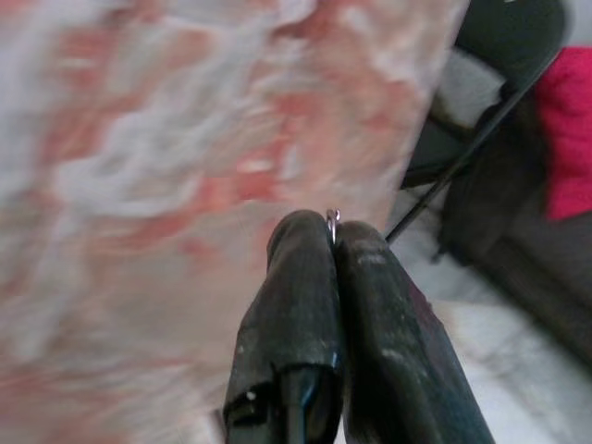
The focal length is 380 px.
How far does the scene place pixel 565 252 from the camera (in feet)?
2.767

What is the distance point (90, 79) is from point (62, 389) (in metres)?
0.267

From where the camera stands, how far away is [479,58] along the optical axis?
834 millimetres

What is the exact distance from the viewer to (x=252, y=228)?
0.312m

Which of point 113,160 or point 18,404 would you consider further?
point 18,404

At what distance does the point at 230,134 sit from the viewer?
0.243 m

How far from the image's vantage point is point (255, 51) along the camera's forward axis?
8.52 inches

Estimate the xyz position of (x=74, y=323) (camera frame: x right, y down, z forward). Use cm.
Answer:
(-16.0, 7.7, 27.1)

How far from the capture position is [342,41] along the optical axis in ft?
0.809

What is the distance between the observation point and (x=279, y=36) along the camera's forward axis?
0.219 meters

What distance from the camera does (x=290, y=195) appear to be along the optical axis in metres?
0.313

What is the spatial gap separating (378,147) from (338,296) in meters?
0.295

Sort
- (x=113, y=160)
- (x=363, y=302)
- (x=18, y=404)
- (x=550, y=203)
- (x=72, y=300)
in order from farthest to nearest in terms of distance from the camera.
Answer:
(x=550, y=203) → (x=18, y=404) → (x=72, y=300) → (x=113, y=160) → (x=363, y=302)

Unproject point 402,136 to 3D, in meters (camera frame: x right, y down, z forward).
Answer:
(0.104, -0.078, 0.353)

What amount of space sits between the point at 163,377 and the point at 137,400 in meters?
0.036

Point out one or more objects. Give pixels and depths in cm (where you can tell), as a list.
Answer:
- key ring (331, 217)
- marble board (186, 139): 22.7 cm

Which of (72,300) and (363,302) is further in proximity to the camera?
(72,300)

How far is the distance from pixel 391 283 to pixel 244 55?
0.188 meters
